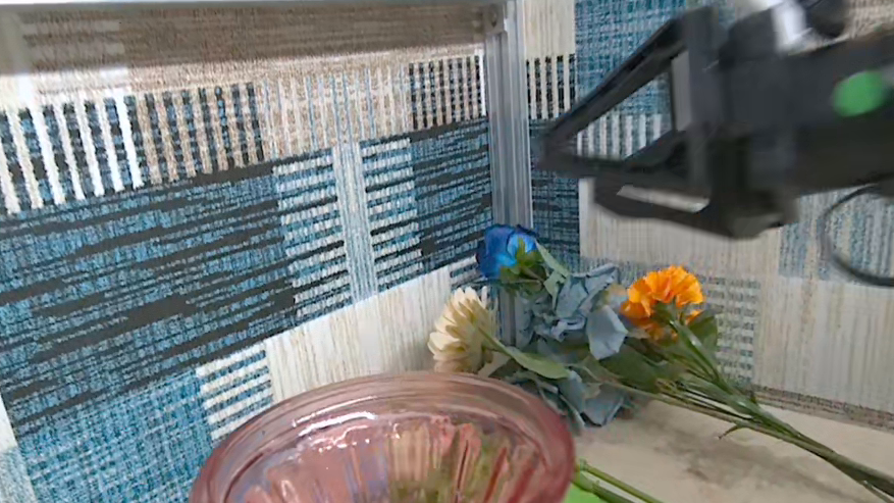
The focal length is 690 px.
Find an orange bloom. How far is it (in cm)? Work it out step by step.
Pixel: (672, 287)
Edge pixels: (620, 307), (701, 287)
Span in the image = sqrt((701 - 620)**2 + (307 - 287)**2) = 83 px
Actual span ~ 7.4 cm
Distance = focal length * actual span / span in the image = 690 * 7.4 / 83 = 61.5 cm
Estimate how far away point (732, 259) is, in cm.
68.1
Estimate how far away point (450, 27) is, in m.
0.722
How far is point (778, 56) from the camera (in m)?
0.268
